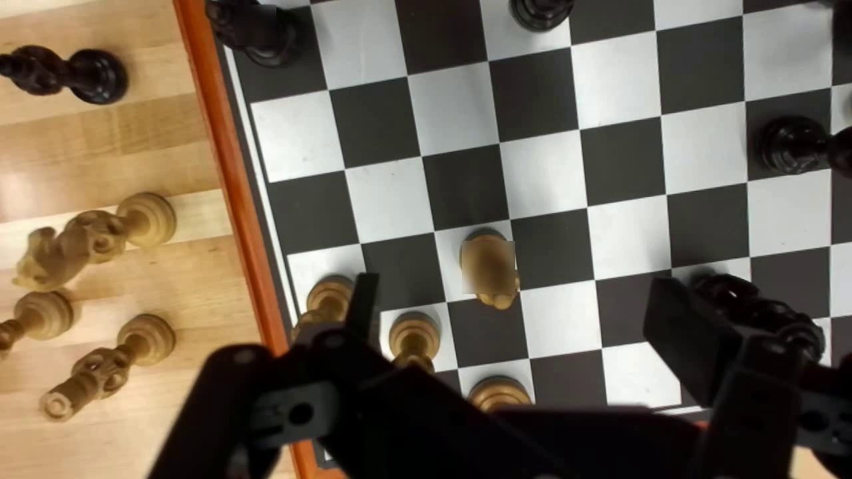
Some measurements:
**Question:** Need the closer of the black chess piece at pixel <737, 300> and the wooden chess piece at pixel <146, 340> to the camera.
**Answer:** the black chess piece

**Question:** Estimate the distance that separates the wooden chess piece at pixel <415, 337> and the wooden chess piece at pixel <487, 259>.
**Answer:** 65 millimetres

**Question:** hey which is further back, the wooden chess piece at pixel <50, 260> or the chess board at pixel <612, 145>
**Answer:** the chess board

